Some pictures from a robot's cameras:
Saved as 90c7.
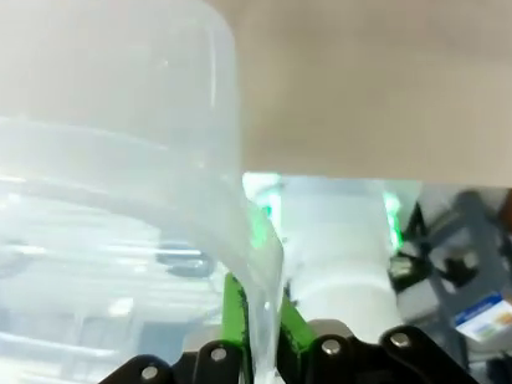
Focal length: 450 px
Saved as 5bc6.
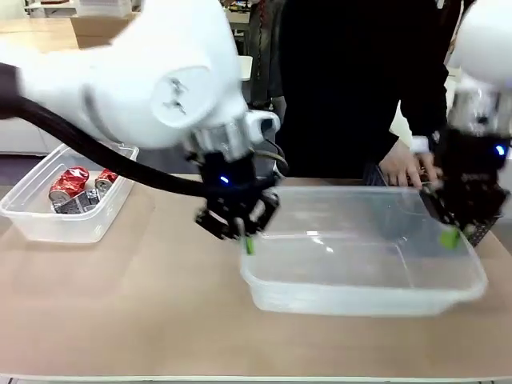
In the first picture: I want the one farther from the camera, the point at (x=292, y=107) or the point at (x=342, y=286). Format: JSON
{"value": "point at (x=342, y=286)"}

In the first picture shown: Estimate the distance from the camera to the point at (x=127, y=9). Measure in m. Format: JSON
{"value_m": 0.263}

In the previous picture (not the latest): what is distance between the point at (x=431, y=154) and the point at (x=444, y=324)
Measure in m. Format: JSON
{"value_m": 1.390}

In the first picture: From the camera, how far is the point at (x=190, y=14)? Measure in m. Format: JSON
{"value_m": 0.267}

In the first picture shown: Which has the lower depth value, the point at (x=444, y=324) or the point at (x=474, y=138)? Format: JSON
{"value": "point at (x=474, y=138)"}

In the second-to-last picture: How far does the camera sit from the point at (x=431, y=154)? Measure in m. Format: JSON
{"value_m": 0.354}

